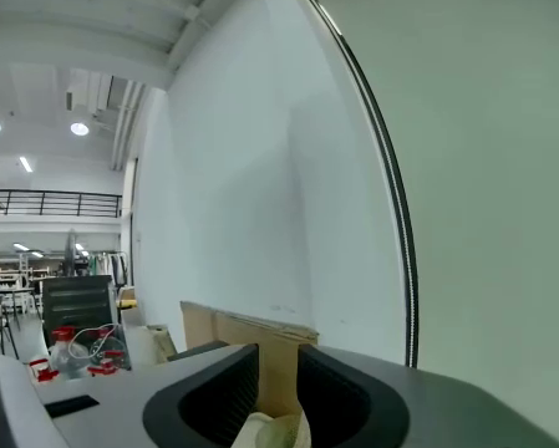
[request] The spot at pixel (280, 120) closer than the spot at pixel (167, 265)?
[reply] yes
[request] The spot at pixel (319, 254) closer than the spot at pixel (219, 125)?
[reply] yes
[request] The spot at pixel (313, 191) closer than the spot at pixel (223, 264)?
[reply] yes
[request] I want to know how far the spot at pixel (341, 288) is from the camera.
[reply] 22.1 centimetres
